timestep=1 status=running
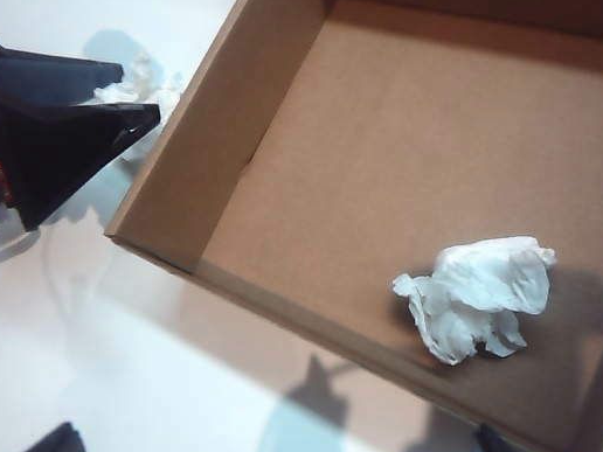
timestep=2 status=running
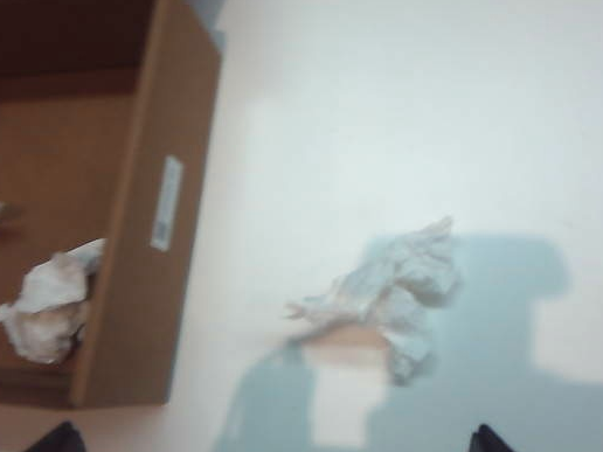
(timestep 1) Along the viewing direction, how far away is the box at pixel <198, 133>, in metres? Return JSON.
{"answer_m": 0.252}

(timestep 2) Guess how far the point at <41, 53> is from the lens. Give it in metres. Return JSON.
{"answer_m": 0.309}

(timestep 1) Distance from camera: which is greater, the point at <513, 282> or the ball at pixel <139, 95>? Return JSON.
{"answer": "ball at pixel <139, 95>"}

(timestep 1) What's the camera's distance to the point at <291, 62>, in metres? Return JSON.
{"answer_m": 0.292}

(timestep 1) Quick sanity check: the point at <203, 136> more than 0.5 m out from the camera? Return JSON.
{"answer": false}

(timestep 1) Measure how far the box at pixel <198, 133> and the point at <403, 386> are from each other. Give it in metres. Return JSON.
{"answer_m": 0.146}

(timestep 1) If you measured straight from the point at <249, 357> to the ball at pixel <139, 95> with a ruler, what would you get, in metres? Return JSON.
{"answer_m": 0.169}

